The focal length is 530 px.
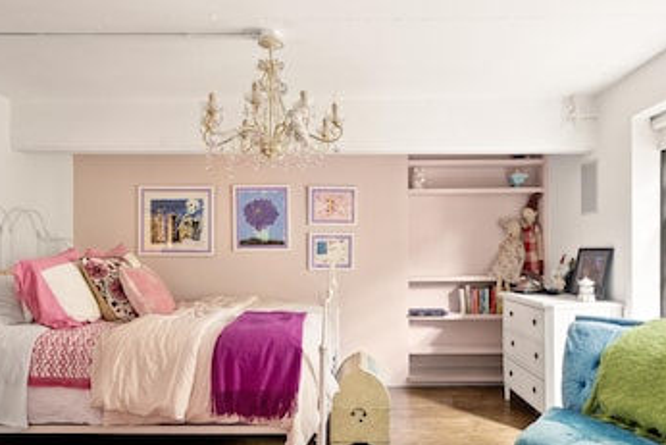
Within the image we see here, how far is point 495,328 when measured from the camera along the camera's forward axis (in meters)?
4.92

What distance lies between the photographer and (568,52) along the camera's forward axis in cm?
323

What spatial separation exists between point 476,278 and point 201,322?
108 inches

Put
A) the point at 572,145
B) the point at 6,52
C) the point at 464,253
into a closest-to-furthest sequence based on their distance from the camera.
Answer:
1. the point at 6,52
2. the point at 572,145
3. the point at 464,253

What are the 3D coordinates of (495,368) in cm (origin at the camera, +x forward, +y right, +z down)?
(488, 153, 138)

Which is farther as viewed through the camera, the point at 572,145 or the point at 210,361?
the point at 572,145

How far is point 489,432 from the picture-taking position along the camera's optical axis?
349 centimetres

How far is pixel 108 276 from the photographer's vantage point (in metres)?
3.65

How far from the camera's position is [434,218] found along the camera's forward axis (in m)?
5.01

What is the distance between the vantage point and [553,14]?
2.72 metres

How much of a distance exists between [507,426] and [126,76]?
356 centimetres

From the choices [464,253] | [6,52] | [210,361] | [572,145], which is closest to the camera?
[210,361]

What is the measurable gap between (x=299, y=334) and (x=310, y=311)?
36.0 inches

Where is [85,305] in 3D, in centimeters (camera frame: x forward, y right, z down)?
(338, -156, 53)

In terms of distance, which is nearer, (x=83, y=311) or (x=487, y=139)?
(x=83, y=311)

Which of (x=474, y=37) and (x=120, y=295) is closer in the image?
(x=474, y=37)

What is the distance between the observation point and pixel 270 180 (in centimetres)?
482

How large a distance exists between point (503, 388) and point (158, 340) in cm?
316

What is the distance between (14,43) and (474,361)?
4298mm

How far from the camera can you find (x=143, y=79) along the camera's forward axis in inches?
149

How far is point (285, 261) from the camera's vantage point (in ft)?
15.8

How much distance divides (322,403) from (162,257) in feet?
8.40

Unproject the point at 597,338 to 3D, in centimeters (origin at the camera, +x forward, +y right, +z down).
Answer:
(246, 125, 55)
